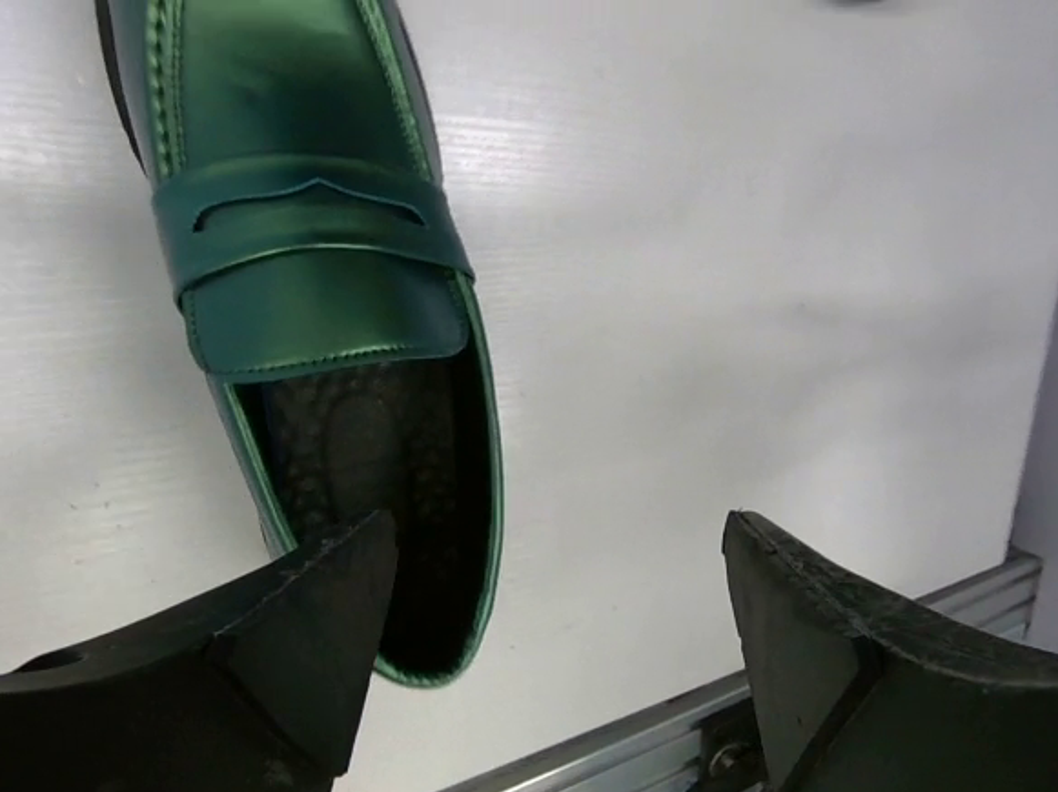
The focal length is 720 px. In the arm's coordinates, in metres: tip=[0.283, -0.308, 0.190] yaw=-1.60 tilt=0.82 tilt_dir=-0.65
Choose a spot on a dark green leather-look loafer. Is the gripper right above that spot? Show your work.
Dark green leather-look loafer: at (275, 117)
Spot straight below the gripper: (351, 398)
Offset right in the image ≈ -0.030 m
Offset up in the image ≈ 0.093 m
Image right, in the arm's axes = (cos(yaw), sin(yaw)) = (cos(-1.60), sin(-1.60)) = (-0.029, -1.000)
Image up, in the arm's axes = (-sin(yaw), cos(yaw)) = (1.000, -0.029)
Move = offset right × image right + offset up × image up = -0.030 × (-0.029, -1.000) + 0.093 × (1.000, -0.029) = (0.094, 0.027) m
New position = tip + move = (0.283, -0.308) + (0.094, 0.027) = (0.377, -0.281) m
Length of the move = √(0.094² + 0.027²) = 0.098 m
Lined up (within 0.02 m)? 0.098 ≥ 0.02, so no
